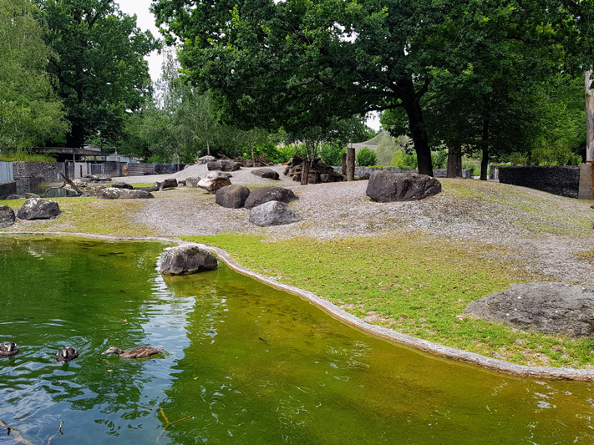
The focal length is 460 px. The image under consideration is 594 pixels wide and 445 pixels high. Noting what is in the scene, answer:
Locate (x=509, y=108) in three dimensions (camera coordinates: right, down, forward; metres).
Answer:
(11.01, -5.90, 24.01)

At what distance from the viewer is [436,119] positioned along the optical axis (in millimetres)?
22474

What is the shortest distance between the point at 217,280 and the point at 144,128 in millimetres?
47982

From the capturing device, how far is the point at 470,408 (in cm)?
529

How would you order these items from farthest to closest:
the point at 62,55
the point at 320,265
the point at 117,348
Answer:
the point at 62,55, the point at 320,265, the point at 117,348

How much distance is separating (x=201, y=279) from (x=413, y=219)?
8.47m

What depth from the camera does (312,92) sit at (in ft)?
75.7

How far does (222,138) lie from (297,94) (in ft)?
81.9

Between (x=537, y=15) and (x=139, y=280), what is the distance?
1862cm

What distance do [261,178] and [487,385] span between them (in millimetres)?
28893

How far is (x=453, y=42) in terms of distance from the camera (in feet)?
66.9

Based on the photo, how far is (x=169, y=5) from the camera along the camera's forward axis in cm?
2236

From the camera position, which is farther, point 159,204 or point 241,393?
point 159,204

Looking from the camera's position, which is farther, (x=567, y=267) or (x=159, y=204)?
(x=159, y=204)

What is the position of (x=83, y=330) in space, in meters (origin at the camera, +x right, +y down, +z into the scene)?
(-3.47, 1.75, 7.41)

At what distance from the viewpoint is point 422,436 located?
4687mm

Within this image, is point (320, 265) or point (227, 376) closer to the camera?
point (227, 376)

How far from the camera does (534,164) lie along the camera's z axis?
44810mm

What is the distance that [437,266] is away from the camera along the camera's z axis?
11127mm

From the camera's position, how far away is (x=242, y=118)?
2401cm

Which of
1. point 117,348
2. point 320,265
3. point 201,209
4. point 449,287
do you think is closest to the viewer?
point 117,348

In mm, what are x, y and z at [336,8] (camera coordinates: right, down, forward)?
(1564, -8538, 18380)

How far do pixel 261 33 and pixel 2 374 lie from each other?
18349 mm
